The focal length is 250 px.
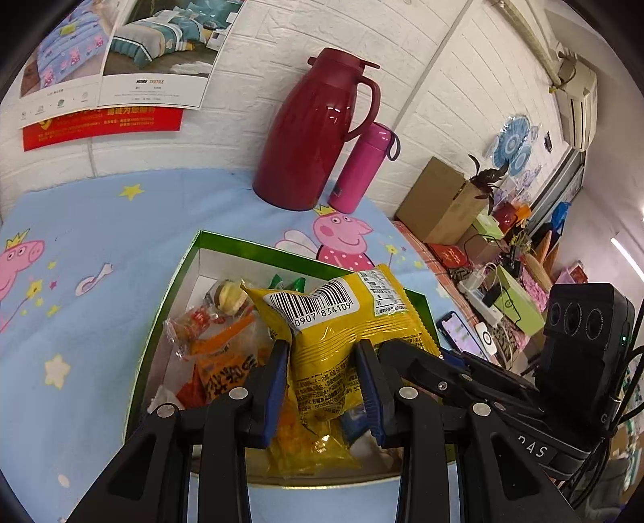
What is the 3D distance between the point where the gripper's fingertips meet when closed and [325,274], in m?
0.15

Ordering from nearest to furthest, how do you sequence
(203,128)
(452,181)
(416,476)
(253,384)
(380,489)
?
(416,476)
(253,384)
(380,489)
(203,128)
(452,181)

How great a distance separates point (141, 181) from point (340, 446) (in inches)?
19.19

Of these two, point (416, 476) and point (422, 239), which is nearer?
point (416, 476)

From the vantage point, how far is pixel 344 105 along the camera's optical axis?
32.4 cm

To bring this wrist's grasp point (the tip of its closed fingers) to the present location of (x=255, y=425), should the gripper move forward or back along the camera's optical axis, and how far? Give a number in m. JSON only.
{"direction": "back", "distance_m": 0.064}

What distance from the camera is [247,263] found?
25.6cm

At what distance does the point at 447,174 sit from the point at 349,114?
434 mm

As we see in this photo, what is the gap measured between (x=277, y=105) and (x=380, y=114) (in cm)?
25.0

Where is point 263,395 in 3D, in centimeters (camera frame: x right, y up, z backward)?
(-2.0, -3.8, -7.6)

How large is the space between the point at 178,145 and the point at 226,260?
30.0 centimetres

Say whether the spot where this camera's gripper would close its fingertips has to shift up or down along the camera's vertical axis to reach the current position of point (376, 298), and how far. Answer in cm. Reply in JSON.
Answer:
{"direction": "up", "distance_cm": 2.6}

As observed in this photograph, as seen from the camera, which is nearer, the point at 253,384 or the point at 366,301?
the point at 253,384

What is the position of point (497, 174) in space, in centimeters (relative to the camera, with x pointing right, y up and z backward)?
(55.9, 34.8, -59.3)

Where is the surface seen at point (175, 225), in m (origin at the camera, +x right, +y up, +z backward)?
(-0.211, 0.082, -0.303)

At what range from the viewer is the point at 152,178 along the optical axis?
13.60 inches

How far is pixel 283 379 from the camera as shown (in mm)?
98

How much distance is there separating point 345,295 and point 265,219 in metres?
0.30

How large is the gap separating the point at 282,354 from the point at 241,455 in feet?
0.17

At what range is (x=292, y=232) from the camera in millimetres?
391

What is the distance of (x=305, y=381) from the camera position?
0.12 metres

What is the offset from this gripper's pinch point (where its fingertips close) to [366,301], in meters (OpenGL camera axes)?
(0.023, 0.025, -0.002)

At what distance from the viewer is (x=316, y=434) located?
148mm

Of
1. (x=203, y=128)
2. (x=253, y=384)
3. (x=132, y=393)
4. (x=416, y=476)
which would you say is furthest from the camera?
(x=203, y=128)

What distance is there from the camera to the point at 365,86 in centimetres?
40.2

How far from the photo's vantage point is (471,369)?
14.8cm

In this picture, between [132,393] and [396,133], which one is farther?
[396,133]
